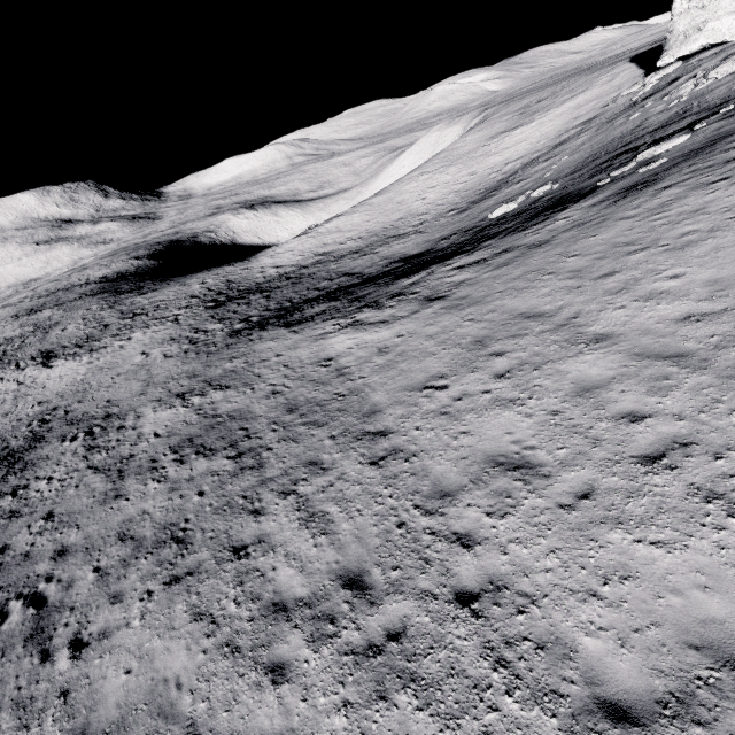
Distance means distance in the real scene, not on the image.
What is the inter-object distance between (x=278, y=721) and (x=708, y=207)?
671 inches

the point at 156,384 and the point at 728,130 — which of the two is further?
the point at 156,384

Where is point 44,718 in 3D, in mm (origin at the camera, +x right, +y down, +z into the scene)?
(-6735, 7309, 7656)

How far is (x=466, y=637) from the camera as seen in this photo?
19.0 feet

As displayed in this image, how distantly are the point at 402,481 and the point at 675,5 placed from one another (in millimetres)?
46304

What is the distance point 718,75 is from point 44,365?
5962 centimetres

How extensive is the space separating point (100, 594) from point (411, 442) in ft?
30.8

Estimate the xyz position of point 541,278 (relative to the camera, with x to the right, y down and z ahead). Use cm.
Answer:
(627, -321, 1324)

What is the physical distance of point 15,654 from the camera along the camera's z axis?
30.6 ft

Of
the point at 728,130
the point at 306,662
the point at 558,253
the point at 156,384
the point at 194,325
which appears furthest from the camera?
the point at 194,325

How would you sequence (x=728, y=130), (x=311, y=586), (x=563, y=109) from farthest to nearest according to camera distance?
(x=563, y=109)
(x=728, y=130)
(x=311, y=586)

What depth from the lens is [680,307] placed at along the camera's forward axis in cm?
898

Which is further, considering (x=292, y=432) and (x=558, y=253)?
(x=558, y=253)

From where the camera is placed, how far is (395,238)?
38188 millimetres

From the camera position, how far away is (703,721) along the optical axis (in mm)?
4168

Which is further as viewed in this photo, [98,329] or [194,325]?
[98,329]

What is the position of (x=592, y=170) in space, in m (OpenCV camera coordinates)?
(13.56, -11.89, 22.19)

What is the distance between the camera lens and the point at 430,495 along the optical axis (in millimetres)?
8211

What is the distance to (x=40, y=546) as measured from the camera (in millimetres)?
12836

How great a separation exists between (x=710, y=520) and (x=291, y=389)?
43.3ft

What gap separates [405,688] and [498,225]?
22.9 meters

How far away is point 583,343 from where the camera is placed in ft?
31.6

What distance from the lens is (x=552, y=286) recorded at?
12.4 m
